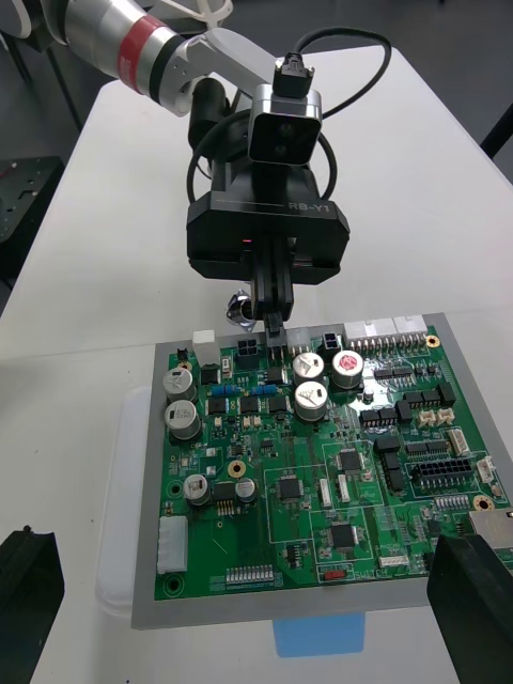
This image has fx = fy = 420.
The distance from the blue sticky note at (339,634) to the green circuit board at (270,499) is 8 cm.
